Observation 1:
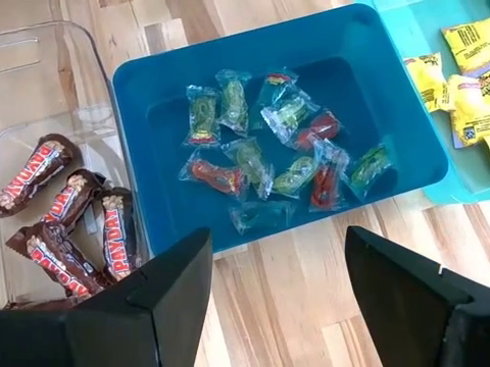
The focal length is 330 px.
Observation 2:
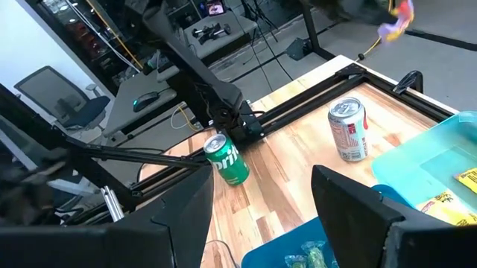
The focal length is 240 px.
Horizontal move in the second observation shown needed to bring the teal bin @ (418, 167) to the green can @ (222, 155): left.
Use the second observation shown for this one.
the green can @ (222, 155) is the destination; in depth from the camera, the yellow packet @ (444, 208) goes farther
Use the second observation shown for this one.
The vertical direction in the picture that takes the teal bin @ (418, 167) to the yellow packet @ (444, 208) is down.
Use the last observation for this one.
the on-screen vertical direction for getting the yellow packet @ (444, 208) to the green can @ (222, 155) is up
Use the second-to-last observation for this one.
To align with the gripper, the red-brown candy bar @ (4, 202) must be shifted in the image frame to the right.
